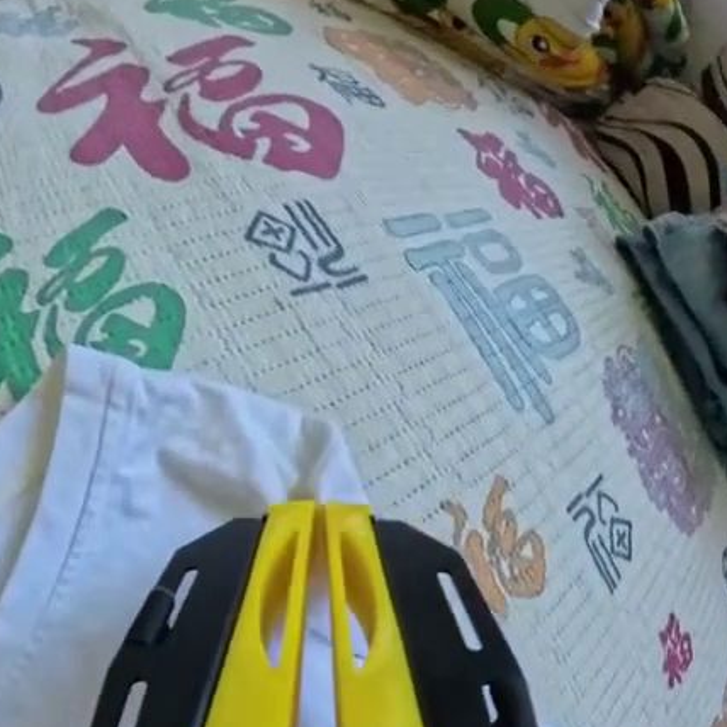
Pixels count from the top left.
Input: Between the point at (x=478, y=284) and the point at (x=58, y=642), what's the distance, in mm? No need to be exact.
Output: 329
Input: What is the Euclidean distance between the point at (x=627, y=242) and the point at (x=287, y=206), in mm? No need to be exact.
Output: 462
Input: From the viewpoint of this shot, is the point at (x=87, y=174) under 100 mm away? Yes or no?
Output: no
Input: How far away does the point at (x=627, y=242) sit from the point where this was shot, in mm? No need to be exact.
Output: 558
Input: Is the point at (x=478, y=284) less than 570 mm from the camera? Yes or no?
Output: yes
